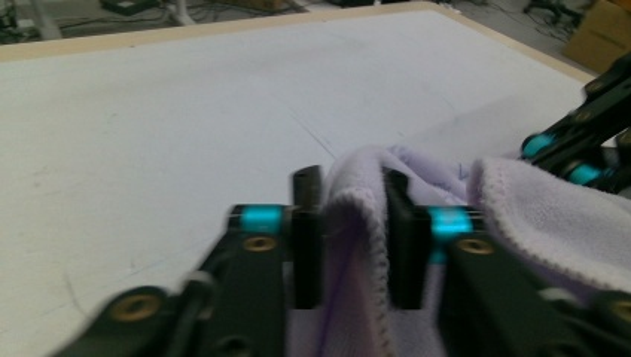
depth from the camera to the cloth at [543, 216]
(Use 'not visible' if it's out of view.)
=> roughly 13.3 centimetres
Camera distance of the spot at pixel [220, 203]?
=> roughly 16.8 centimetres
